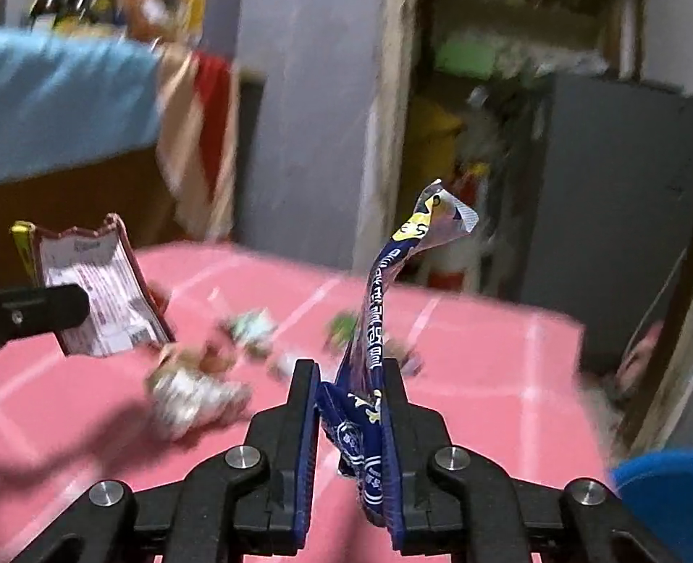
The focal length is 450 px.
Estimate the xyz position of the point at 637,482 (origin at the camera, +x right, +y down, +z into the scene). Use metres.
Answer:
(0.275, 0.195, 0.324)

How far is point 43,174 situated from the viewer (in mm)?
344

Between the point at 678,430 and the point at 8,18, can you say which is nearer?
the point at 8,18

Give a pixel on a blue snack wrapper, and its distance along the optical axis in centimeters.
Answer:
[374, 327], 12.5 centimeters

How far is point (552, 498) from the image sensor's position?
0.070m

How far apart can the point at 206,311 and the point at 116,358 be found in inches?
4.01

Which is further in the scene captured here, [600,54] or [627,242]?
[600,54]

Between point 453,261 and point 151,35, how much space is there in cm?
134.8

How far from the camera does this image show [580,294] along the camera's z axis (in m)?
1.097

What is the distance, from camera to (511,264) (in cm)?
129.5

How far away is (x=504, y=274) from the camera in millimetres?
1371

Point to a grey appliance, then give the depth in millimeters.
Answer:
(620, 187), 976 millimeters

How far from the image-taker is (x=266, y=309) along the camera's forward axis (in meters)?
0.412

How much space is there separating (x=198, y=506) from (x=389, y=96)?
2.498ft

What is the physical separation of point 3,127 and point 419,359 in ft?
1.330

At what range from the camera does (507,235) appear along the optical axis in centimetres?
138.9

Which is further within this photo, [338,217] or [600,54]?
[600,54]

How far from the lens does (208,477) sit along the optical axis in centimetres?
7.4

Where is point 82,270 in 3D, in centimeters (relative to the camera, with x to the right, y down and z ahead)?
(-11.5, -0.3, 16.9)
